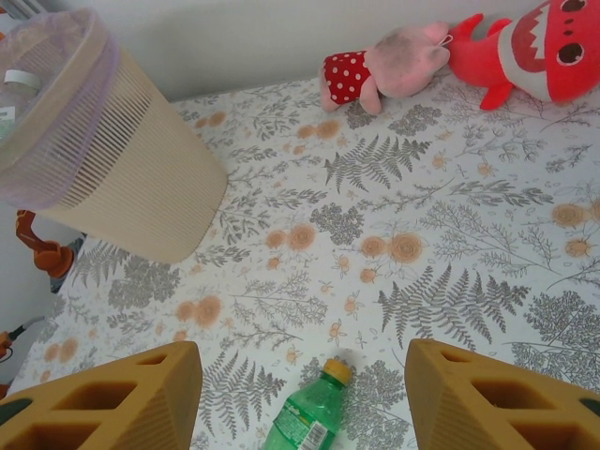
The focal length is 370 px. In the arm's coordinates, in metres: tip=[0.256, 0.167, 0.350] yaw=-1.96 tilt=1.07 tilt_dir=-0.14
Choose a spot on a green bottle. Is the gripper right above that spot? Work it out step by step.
Green bottle: at (307, 422)
Going straight down, the gripper lands at: (446, 425)
Offset right in the image ≈ -0.123 m
Offset up in the image ≈ 0.004 m
Image right, in the arm's axes = (cos(yaw), sin(yaw)) = (cos(-1.96), sin(-1.96)) = (-0.379, -0.925)
Image up, in the arm's axes = (-sin(yaw), cos(yaw)) = (0.925, -0.379)
Move = offset right * image right + offset up * image up = -0.123 * (-0.379, -0.925) + 0.004 * (0.925, -0.379) = (0.050, 0.112) m
Goal = tip + move = (0.256, 0.167) + (0.050, 0.112) = (0.306, 0.279) m
Distance to move = sqrt(0.050^2 + 0.112^2) = 0.123 m
Lined up (within 0.02 m)? 0.123 >= 0.02, so no
